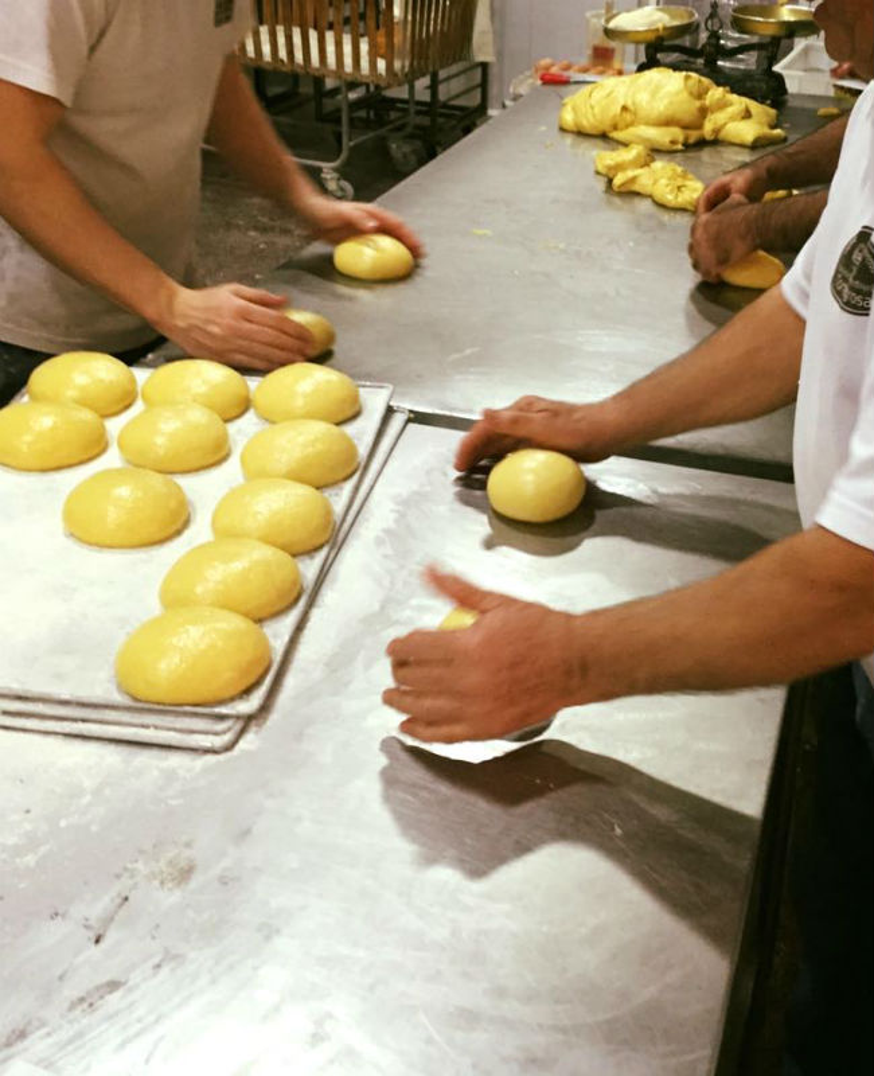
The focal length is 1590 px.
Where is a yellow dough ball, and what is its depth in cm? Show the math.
Position in the image: (192, 657)
Edge pixels: (116, 667), (269, 646)
Span in the image = sqrt((269 - 116)^2 + (667 - 646)^2) = 154 px
Physical span: about 11.5 cm
Distance from the camera = focal length * physical span / span in the image = 1590 * 11.5 / 154 = 118.7 cm
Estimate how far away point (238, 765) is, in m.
1.14
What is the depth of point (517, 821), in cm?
110.7
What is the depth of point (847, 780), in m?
1.55
